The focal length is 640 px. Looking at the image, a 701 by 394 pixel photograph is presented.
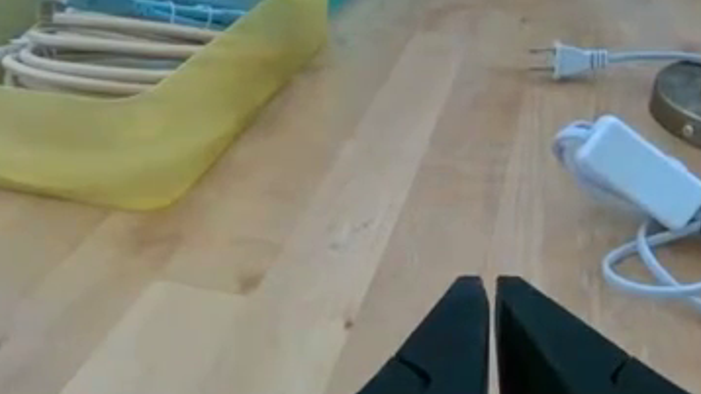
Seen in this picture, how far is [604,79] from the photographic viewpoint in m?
0.415

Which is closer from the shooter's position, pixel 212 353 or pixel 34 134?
pixel 212 353

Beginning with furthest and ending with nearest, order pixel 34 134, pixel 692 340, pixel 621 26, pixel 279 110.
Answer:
pixel 621 26 → pixel 279 110 → pixel 34 134 → pixel 692 340

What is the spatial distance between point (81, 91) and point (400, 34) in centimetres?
24.9

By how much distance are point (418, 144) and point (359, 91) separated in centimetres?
8.1

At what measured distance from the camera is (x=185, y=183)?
346 mm

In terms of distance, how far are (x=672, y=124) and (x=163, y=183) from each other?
0.288 m

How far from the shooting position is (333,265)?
287 mm

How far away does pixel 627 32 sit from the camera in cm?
47.7

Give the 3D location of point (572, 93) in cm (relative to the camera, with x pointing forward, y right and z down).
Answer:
(40.1, 14.6, -6.8)

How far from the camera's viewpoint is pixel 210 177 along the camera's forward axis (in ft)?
1.163

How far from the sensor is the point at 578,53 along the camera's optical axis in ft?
1.395

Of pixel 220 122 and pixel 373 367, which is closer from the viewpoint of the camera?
pixel 373 367

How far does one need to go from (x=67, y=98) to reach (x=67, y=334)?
0.103m

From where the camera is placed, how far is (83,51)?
376 millimetres

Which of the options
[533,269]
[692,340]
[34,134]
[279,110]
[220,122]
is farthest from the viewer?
[279,110]

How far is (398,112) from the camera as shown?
1.302ft

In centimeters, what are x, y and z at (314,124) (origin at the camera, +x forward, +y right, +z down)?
(39.3, -2.1, -4.4)

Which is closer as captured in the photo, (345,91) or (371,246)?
(371,246)

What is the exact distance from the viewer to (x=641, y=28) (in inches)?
18.98

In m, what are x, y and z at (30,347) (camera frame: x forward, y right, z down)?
(0.264, -0.124, 0.059)

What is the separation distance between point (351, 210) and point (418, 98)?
123 millimetres

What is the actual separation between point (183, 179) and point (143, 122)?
4.4 cm
